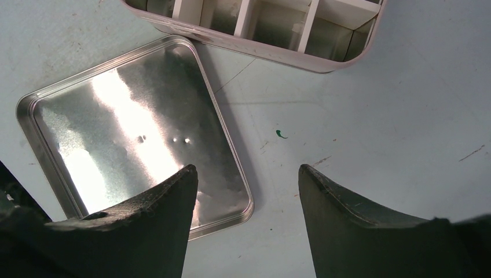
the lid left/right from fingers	111mm left.
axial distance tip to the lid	78mm.
